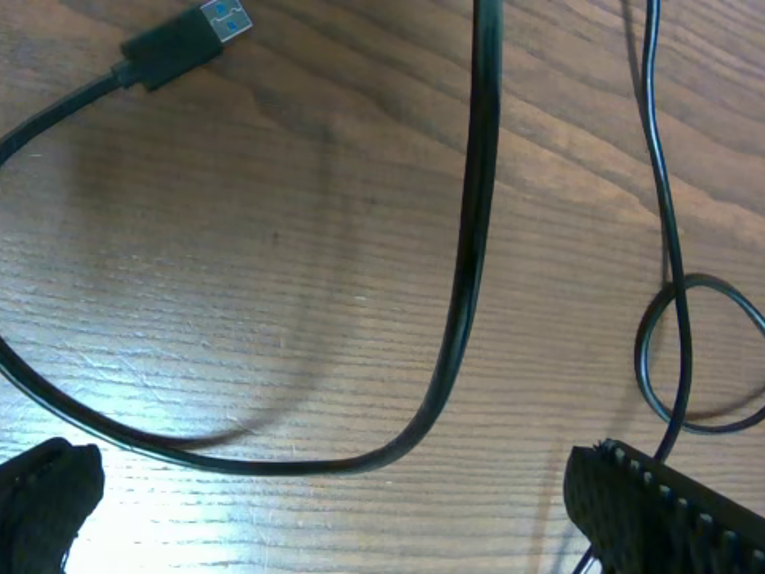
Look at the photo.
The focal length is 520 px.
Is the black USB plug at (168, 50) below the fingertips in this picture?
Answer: No
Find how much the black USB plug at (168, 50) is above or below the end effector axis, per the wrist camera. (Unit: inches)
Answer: 2.7 in up
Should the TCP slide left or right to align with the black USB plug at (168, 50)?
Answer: Left
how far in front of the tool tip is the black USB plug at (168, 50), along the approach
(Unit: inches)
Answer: 4.1 in
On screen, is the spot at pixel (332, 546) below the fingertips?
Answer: Yes
